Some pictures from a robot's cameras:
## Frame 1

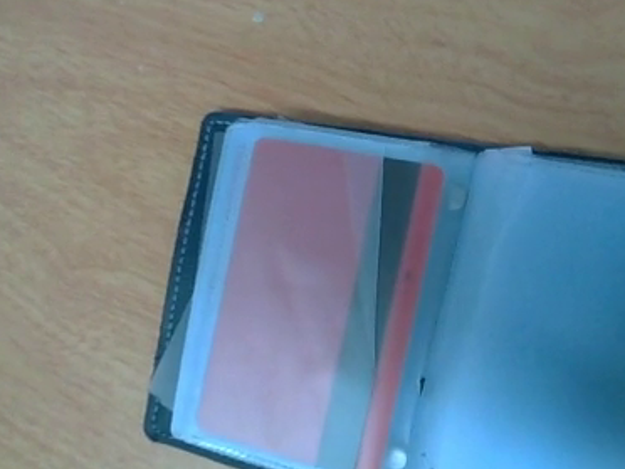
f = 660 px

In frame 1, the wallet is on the right.
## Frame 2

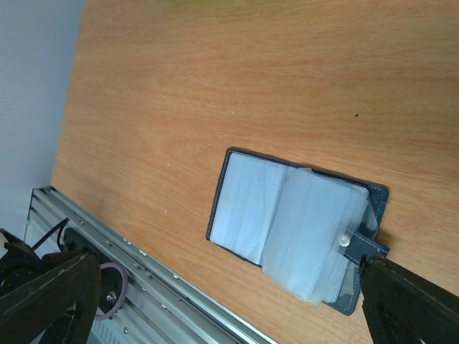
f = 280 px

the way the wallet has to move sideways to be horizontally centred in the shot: left.
